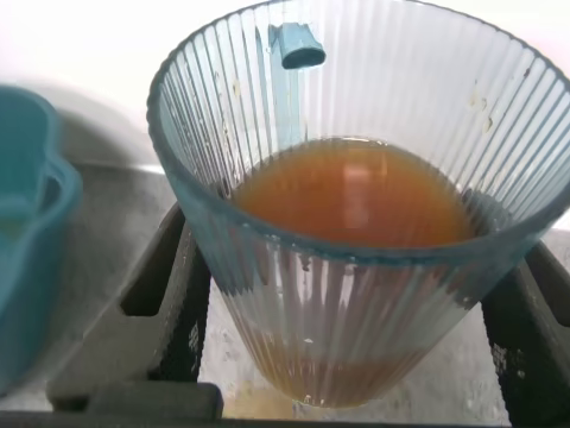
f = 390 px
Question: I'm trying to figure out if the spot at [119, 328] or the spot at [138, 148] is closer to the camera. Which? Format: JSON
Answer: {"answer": "spot at [119, 328]"}

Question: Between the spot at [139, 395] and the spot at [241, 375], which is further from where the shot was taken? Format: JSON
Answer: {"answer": "spot at [241, 375]"}

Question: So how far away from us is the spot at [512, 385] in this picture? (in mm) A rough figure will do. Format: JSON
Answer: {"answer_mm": 85}

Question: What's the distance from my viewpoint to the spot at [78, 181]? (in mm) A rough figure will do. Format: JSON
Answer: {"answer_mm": 201}

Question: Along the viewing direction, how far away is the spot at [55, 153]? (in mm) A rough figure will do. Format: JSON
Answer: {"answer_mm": 211}

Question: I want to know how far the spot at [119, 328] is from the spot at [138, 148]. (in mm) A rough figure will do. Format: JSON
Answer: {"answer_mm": 254}

